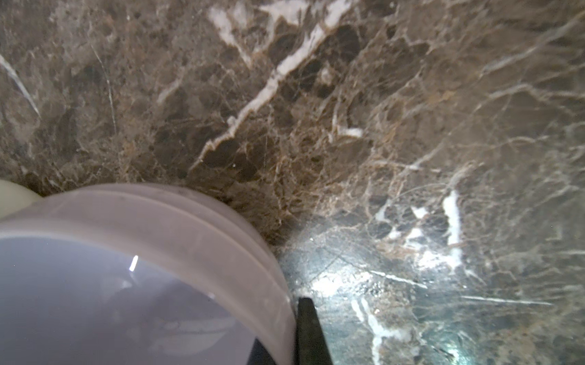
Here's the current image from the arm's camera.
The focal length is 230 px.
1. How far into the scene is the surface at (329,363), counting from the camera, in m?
0.063
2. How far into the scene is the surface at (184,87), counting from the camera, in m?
0.113
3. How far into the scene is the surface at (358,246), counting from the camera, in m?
0.122
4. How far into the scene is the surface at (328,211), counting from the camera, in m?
0.120
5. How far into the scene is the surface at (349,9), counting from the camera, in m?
0.092
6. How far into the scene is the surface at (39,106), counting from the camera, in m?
0.131
